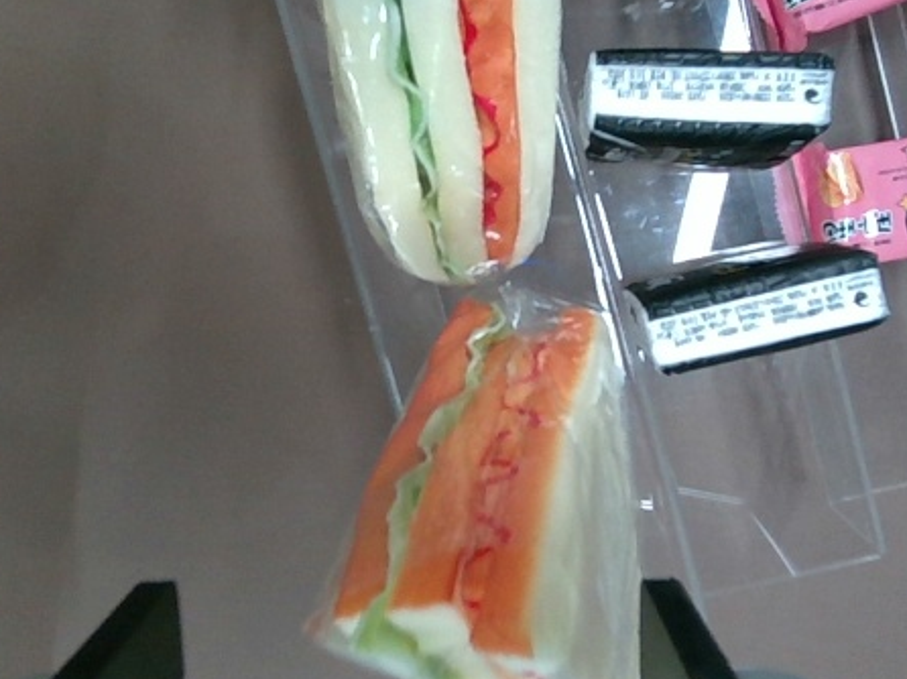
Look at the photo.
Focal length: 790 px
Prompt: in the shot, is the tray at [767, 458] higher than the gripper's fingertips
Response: yes

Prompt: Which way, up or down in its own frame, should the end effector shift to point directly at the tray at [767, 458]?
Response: down

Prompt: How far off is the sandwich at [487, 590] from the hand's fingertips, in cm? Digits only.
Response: 1.6

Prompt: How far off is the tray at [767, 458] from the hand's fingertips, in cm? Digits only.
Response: 28.7

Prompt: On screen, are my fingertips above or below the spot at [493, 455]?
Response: below

